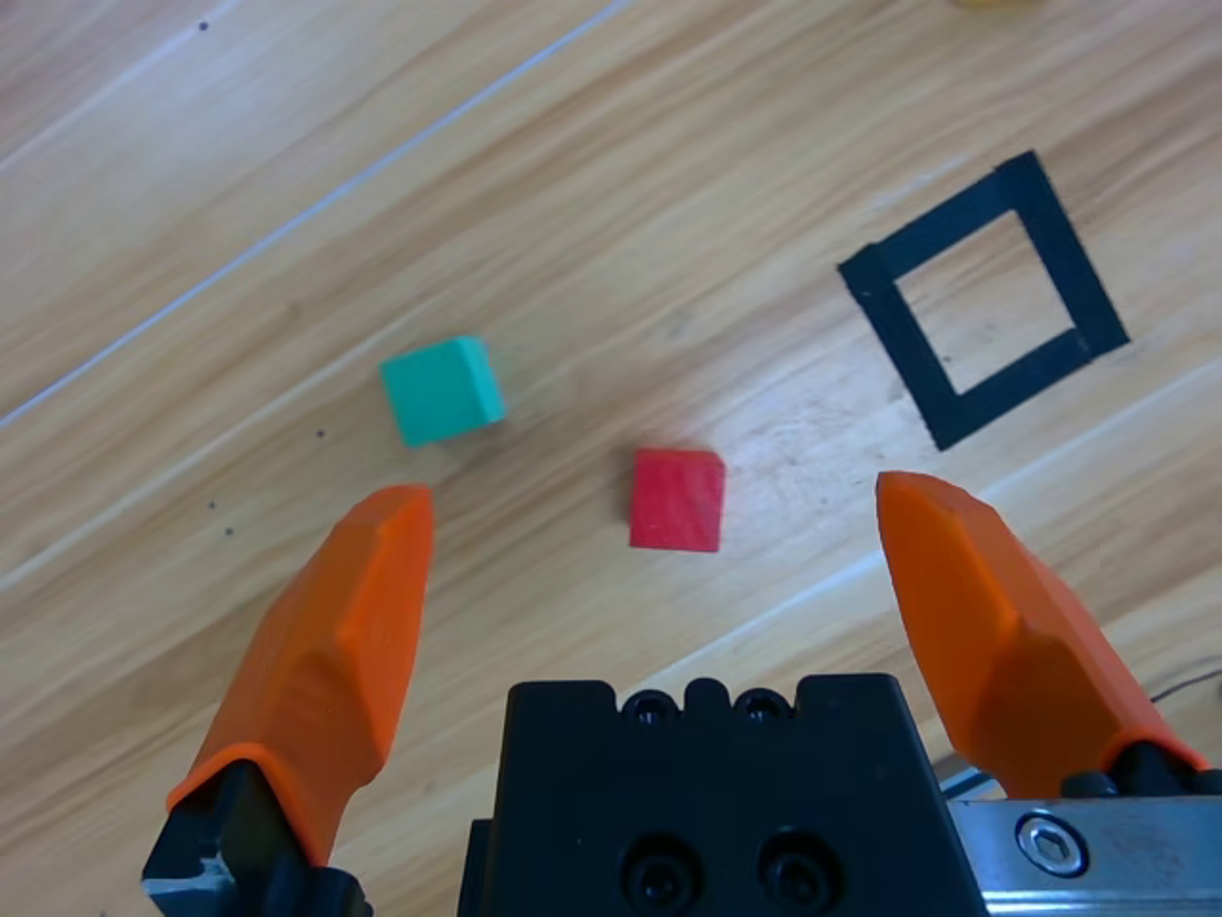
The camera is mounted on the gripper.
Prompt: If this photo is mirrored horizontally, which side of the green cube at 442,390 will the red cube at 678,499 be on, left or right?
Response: Left.

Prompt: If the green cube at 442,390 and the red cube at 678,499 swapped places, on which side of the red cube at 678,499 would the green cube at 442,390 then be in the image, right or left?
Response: Right.

